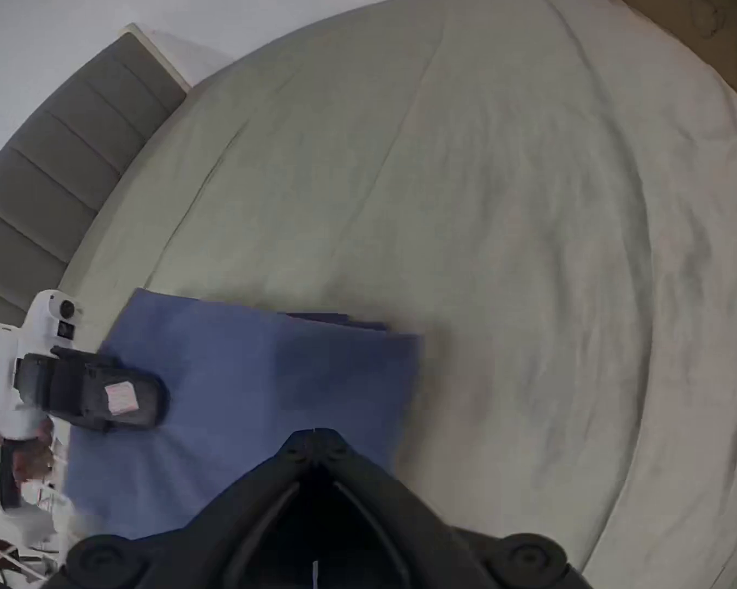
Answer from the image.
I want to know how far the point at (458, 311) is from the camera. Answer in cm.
about 18.8 cm
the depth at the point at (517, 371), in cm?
about 16.1 cm
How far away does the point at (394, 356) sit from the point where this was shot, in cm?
about 16.5 cm
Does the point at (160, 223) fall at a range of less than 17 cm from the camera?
no
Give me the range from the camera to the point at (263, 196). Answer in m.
about 0.309 m
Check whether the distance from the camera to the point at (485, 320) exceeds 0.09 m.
yes
